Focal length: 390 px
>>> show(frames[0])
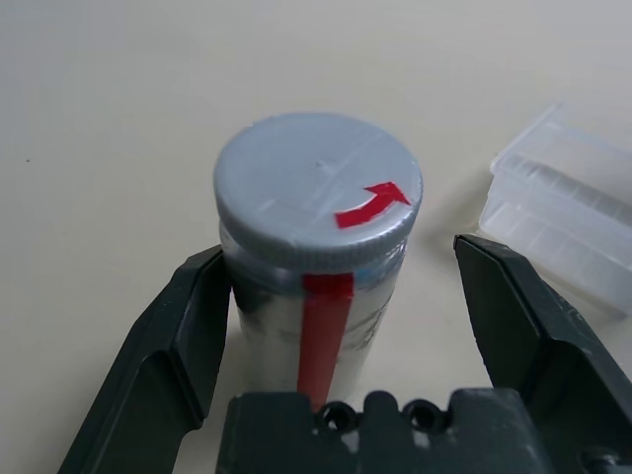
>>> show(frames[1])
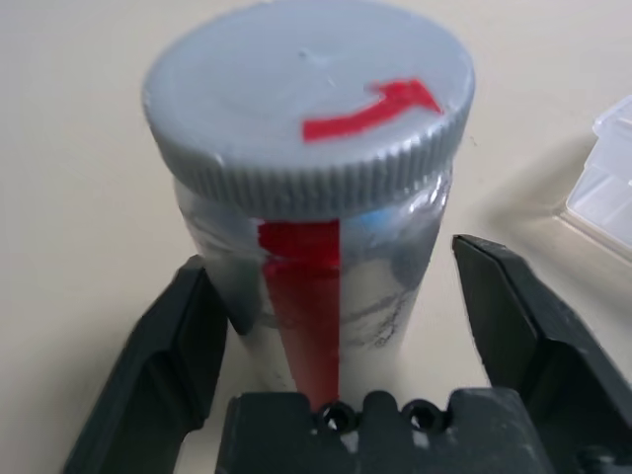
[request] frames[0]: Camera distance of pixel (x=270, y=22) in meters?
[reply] 0.423
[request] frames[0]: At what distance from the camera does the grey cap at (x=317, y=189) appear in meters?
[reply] 0.082
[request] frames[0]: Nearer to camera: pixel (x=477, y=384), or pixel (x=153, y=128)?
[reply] pixel (x=477, y=384)
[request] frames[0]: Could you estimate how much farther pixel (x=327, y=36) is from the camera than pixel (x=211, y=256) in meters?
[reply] 0.301
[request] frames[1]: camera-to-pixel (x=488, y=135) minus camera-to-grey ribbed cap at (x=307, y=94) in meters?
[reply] 0.168
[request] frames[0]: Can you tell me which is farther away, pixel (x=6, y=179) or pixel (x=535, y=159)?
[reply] pixel (x=535, y=159)
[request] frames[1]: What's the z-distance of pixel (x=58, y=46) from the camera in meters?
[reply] 0.301
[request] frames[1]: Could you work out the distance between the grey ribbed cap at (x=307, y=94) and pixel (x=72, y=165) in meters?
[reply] 0.210
